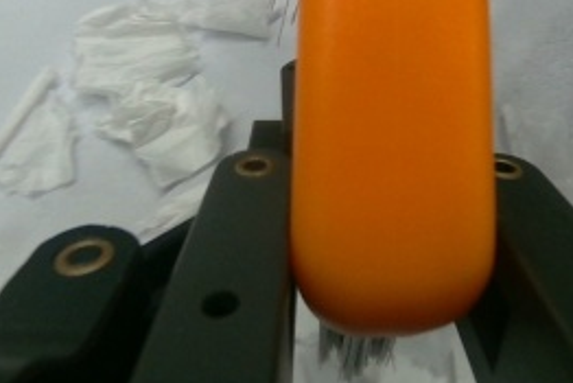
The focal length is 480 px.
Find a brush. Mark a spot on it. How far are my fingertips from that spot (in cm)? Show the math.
Where the fingertips would meet: at (340, 121), depth ≈ 10.8 cm
Brush: at (392, 99), depth ≈ 6.4 cm
Forward = object depth − fingertip depth = 6.4 − 10.8 = -4.4 cm
Right of the fingertips ≈ 0.5 cm
Down from the fingertips ≈ -0.1 cm
Total distance = √(forward² + right² + down²) = √((-4.4)² + 0.5² + (-0.1)²) = 4.4 cm
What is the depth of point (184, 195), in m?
0.171
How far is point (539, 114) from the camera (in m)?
0.199
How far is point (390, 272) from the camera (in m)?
0.062
